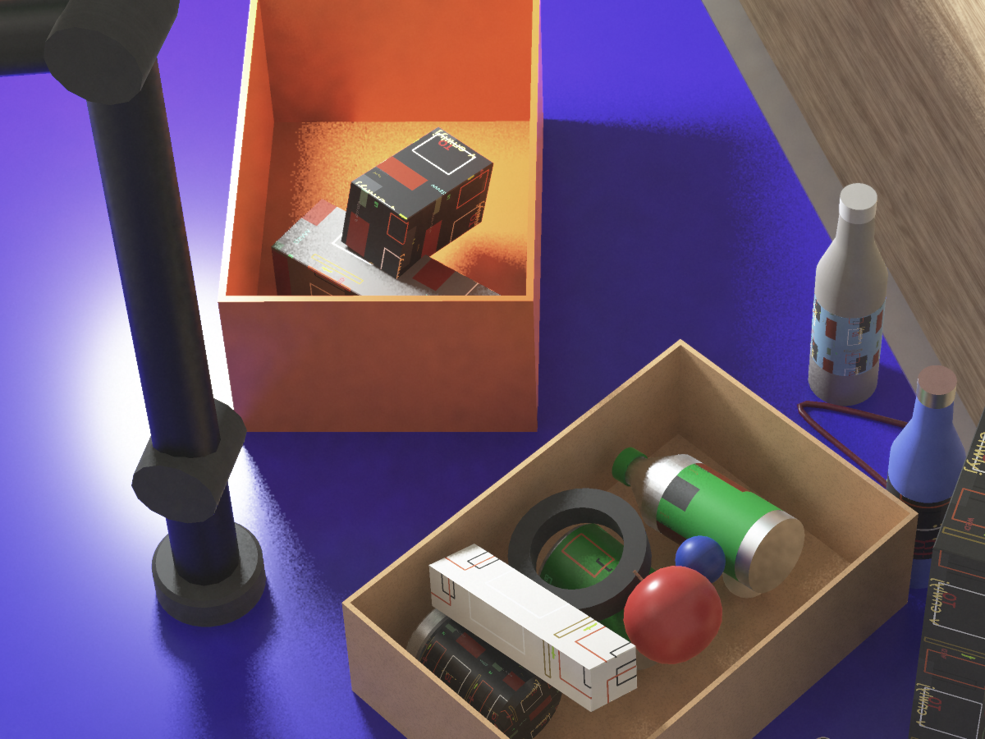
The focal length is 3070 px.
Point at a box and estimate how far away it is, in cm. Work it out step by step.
Position in the image: (533, 627)
Edge pixels: (511, 658), (554, 594)
Apparent size = √((554 - 511)² + (658 - 594)²) = 77 px
Physical size ≈ 5.9 cm
Distance from the camera = focal length · physical size / apparent size = 3070 · 5.9 / 77 = 235.2 cm
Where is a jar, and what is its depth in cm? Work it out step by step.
Position in the image: (484, 677)
Edge pixels: (413, 633), (547, 723)
Apparent size = √((547 - 413)² + (723 - 633)²) = 161 px
Physical size ≈ 12.7 cm
Distance from the camera = focal length · physical size / apparent size = 3070 · 12.7 / 161 = 242.2 cm
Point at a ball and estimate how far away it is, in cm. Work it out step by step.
Position in the image: (702, 557)
Edge pixels: (680, 545), (724, 567)
Apparent size = √((724 - 680)² + (567 - 545)²) = 49 px
Physical size ≈ 3.8 cm
Distance from the camera = focal length · physical size / apparent size = 3070 · 3.8 / 49 = 238.1 cm
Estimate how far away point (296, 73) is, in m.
2.844
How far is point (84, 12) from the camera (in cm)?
203.0
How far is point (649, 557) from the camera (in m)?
2.441
